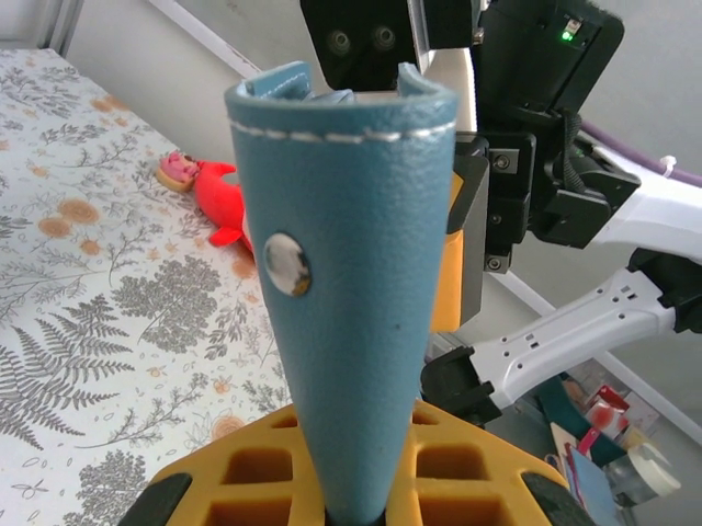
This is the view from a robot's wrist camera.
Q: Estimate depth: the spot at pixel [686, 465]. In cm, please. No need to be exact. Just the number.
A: 88
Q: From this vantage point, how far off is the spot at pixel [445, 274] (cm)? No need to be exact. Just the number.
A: 13
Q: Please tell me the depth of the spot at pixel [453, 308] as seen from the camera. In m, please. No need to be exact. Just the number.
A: 0.14
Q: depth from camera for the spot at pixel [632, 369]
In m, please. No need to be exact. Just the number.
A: 0.84
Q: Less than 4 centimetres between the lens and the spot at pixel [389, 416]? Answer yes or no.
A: No.
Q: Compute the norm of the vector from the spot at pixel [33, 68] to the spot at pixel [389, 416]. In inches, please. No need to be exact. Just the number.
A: 31
